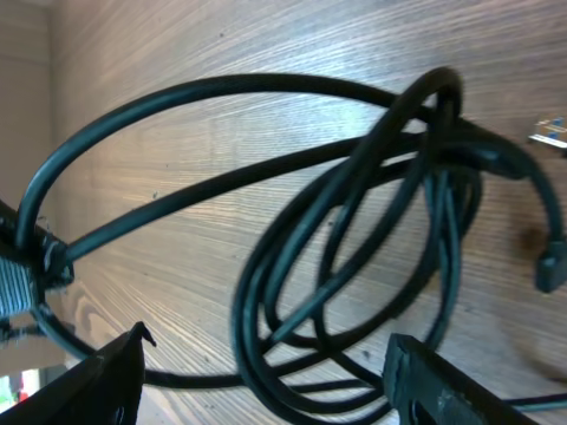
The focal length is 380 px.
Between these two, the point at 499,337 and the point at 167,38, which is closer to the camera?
the point at 499,337

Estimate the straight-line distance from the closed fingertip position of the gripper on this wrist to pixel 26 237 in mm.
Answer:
82

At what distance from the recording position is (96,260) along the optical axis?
2.138ft

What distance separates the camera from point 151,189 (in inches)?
18.71

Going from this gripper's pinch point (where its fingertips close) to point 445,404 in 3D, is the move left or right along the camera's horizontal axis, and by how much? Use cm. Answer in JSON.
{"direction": "right", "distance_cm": 3.2}

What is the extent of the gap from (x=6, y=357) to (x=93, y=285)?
327 millimetres

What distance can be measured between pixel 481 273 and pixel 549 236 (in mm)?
40

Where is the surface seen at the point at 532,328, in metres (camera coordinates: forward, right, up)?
(0.187, 0.120, -0.056)

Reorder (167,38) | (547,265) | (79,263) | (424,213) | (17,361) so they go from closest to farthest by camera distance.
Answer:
1. (547,265)
2. (424,213)
3. (167,38)
4. (79,263)
5. (17,361)

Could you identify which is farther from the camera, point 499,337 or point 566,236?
point 499,337

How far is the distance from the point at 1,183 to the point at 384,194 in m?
0.820

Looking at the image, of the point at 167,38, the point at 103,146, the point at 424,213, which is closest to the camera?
the point at 424,213

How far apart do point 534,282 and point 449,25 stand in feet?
0.454

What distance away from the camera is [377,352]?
0.252m

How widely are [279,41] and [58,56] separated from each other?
652mm

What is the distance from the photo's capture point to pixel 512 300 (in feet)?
0.633

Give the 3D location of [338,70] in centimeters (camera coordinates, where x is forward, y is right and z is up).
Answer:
(25.9, 3.7, 9.6)

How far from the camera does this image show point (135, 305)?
538 mm

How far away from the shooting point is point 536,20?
178 millimetres

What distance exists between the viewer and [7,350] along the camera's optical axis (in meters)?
0.787

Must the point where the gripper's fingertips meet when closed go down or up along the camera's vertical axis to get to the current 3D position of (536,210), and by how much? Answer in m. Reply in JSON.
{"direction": "up", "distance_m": 0.035}

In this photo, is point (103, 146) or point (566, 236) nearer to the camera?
point (566, 236)

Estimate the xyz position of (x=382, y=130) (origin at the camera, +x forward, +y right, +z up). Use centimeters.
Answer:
(10.9, 2.8, 2.3)

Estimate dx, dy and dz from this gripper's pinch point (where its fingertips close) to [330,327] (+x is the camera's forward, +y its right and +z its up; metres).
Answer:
(0.185, 0.037, -0.049)

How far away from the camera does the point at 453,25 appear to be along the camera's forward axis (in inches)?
8.03

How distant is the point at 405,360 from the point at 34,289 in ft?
0.354

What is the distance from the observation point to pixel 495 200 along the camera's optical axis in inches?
7.68
